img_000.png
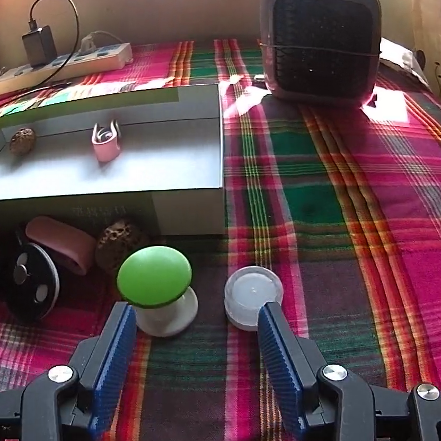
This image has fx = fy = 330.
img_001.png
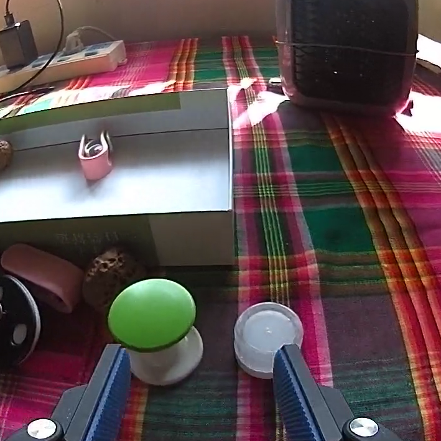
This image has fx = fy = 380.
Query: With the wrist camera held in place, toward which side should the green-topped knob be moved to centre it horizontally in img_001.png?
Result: right
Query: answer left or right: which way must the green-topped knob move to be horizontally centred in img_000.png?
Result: right
